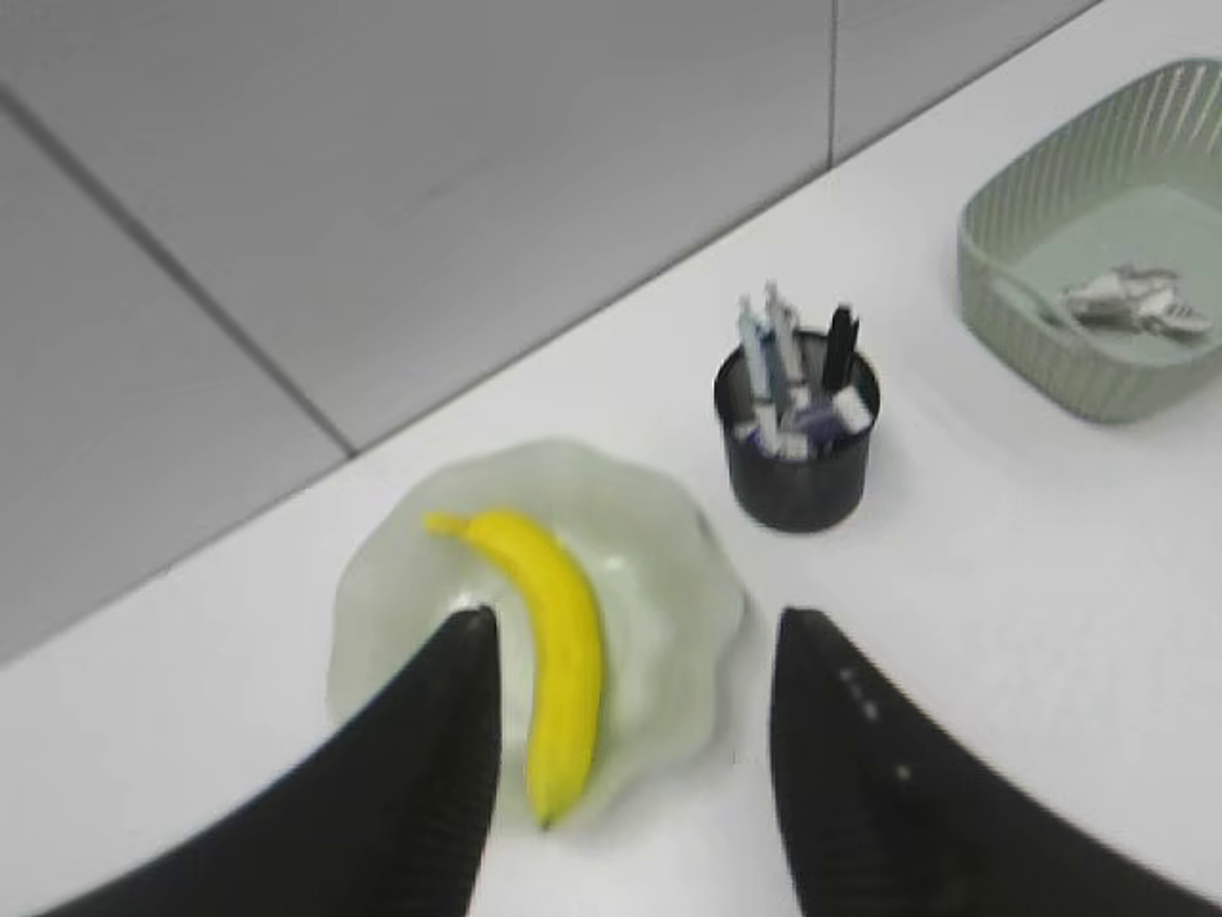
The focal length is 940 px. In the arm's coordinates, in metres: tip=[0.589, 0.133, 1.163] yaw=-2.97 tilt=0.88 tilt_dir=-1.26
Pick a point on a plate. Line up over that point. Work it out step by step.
Plate: at (659, 574)
Going straight down, the gripper lands at: (748, 882)
Gap right in the image: about -0.039 m
Gap up in the image: about 0.152 m
Image right, in the arm's axes = (cos(yaw), sin(yaw)) = (cos(-2.97), sin(-2.97)) = (-0.985, -0.171)
Image up, in the arm's axes = (-sin(yaw), cos(yaw)) = (0.171, -0.985)
Move = gap right * image right + gap up * image up = -0.039 * (-0.985, -0.171) + 0.152 * (0.171, -0.985) = (0.064, -0.143) m
Goal = tip + move = (0.589, 0.133) + (0.064, -0.143) = (0.653, -0.010) m
Distance to move = sqrt(0.064^2 + (-0.143)^2) = 0.157 m
Lined up before moving (within 0.02 m)? 0.157 >= 0.02, so no
